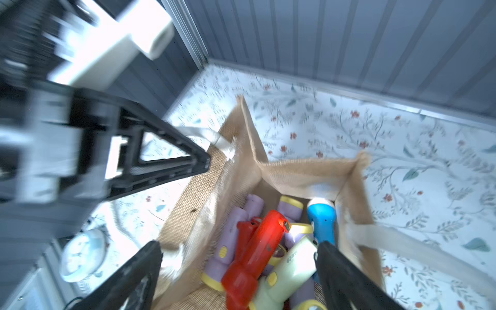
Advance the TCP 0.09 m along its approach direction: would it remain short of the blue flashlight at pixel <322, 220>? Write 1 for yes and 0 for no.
1
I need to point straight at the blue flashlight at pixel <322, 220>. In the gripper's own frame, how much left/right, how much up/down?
The alignment correction needed for the blue flashlight at pixel <322, 220> in the end effector's frame is 12.8 cm right and 12.5 cm down.
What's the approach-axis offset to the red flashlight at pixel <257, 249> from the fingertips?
The remaining forward travel before the fingers are even with the red flashlight at pixel <257, 249> is 8.8 cm.
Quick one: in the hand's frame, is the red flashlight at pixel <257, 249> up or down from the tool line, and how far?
In the tool frame, the vertical correction needed to align with the red flashlight at pixel <257, 249> is 12.0 cm down.
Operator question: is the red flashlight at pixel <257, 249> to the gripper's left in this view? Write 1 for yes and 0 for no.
0
